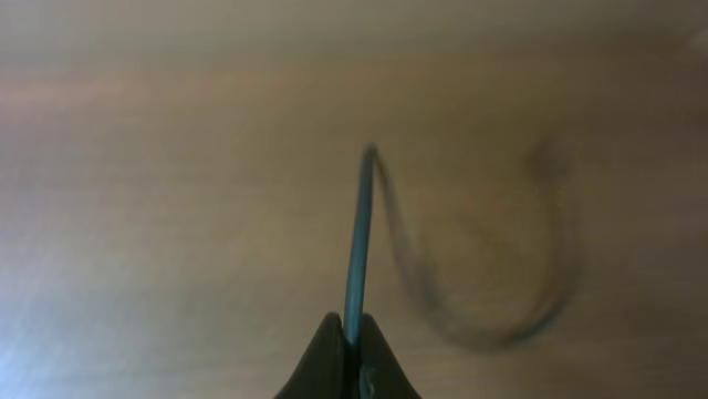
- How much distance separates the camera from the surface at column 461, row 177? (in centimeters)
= 27.2
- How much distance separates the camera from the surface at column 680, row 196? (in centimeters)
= 27.9
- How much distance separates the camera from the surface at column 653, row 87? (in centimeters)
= 34.7
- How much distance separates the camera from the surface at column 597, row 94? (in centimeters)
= 33.4
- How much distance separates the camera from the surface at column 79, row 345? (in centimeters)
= 19.2
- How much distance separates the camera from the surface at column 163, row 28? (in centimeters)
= 27.7
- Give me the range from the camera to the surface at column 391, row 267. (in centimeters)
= 23.0
